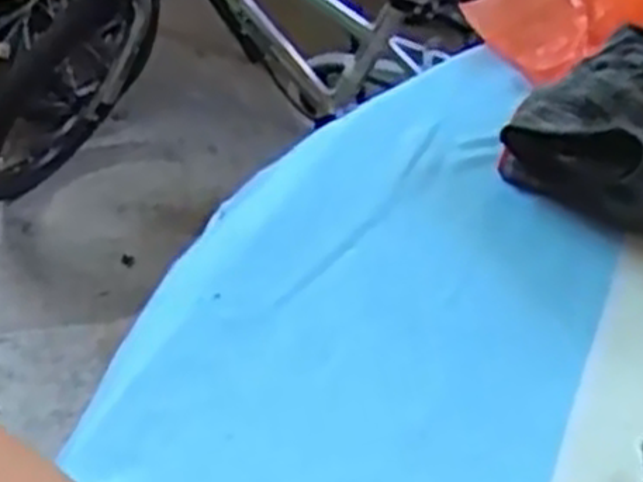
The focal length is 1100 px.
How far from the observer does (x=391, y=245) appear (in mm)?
479

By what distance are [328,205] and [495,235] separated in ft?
0.247

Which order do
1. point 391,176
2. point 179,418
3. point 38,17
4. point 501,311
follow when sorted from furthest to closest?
point 38,17 → point 391,176 → point 501,311 → point 179,418

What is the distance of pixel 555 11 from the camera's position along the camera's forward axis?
2.076ft

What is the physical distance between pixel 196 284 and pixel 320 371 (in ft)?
0.219

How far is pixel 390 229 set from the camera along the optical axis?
1.592 ft

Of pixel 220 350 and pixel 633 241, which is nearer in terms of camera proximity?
pixel 220 350

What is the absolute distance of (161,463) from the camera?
1.234 feet

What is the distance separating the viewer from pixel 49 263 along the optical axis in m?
1.690

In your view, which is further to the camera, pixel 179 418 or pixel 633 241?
pixel 633 241

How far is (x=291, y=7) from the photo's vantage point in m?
1.589

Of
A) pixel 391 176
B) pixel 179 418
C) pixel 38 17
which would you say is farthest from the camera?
pixel 38 17

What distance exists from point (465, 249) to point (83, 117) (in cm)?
137.8

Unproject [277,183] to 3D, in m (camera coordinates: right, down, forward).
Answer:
(-0.020, -0.027, 0.509)

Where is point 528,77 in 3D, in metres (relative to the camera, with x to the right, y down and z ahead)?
(0.110, -0.088, 0.598)

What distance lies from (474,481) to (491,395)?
42 millimetres

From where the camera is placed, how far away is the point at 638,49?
1.753ft

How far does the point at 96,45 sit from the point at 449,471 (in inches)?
52.92

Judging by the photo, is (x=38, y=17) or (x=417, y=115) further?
(x=38, y=17)

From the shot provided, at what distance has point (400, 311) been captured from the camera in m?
0.449

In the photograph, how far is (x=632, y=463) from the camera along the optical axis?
400mm

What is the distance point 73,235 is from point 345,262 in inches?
56.29

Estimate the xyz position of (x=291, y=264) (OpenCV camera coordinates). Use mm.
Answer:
(-13, 10, 458)
